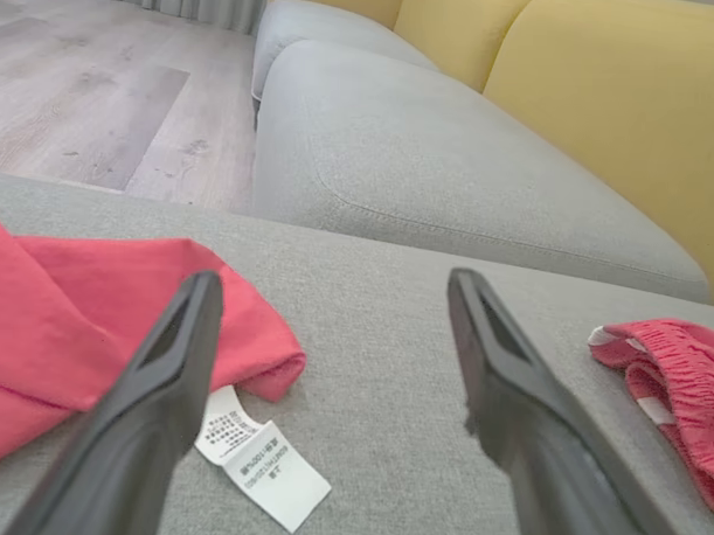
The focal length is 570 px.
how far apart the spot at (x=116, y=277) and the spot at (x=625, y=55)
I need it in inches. around 44.7 in
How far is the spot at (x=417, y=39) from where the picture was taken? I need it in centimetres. around 225.6 cm
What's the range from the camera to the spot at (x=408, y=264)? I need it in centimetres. around 41.9 cm
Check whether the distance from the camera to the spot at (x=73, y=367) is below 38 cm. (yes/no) yes
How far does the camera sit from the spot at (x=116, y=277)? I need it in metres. around 0.222 m
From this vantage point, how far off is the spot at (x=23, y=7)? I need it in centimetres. around 235.4 cm
